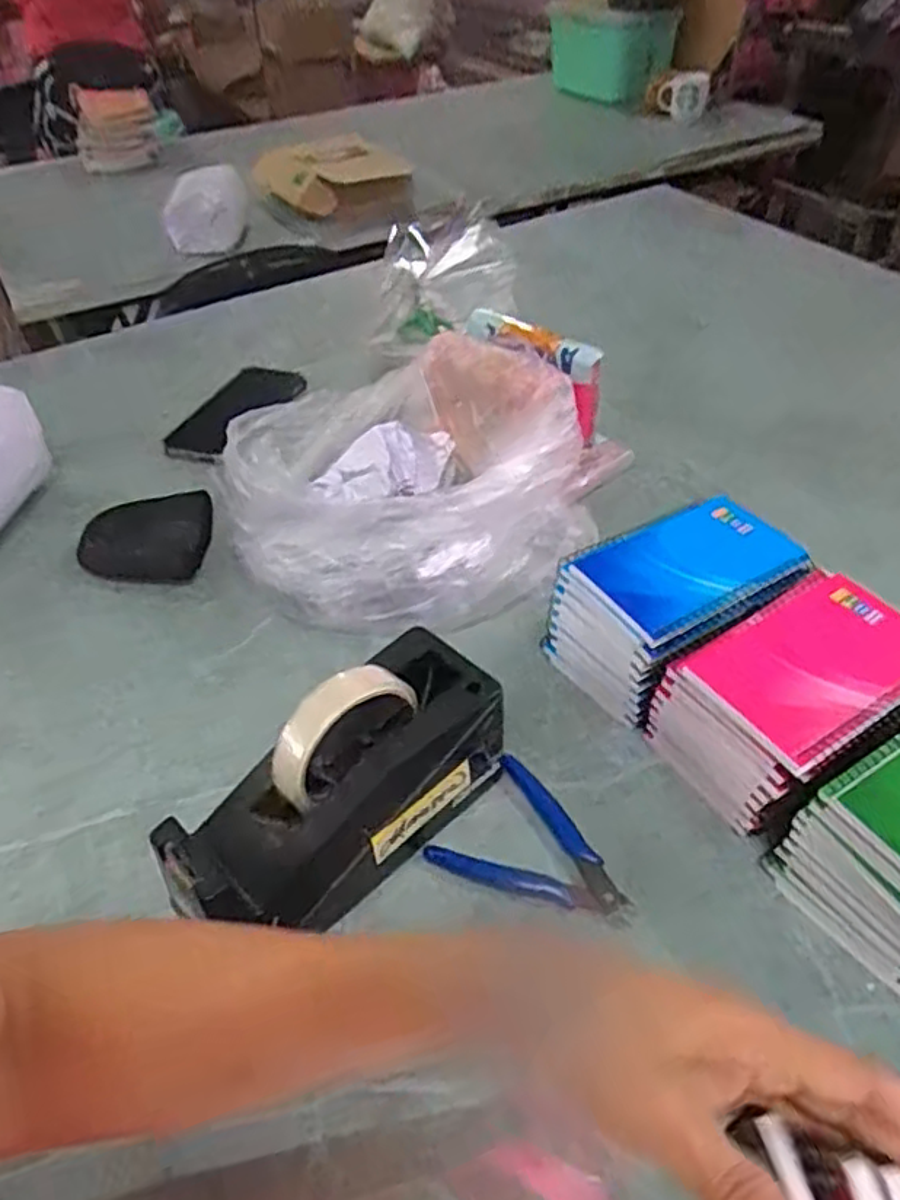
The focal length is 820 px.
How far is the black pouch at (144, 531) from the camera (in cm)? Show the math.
Edges: (80, 537), (211, 536)
Actual size parallel to the image plane ≈ 11.6 cm
Size in pixels = sqrt((211 - 80)^2 + (537 - 536)^2) = 131 px
Distance from the camera = focal length * actual size / size in pixels = 820 * 11.6 / 131 = 72.6 cm
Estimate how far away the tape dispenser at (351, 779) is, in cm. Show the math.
Edges: (187, 918), (495, 678)
Actual size parallel to the image plane ≈ 21.8 cm
Size in pixels = sqrt((495 - 187)^2 + (918 - 678)^2) = 390 px
Distance from the camera = focal length * actual size / size in pixels = 820 * 21.8 / 390 = 45.8 cm
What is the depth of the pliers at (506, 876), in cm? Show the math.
Edges: (423, 849), (627, 902)
Actual size parallel to the image plane ≈ 12.7 cm
Size in pixels = sqrt((627 - 423)^2 + (902 - 849)^2) = 211 px
Distance from the camera = focal length * actual size / size in pixels = 820 * 12.7 / 211 = 49.4 cm
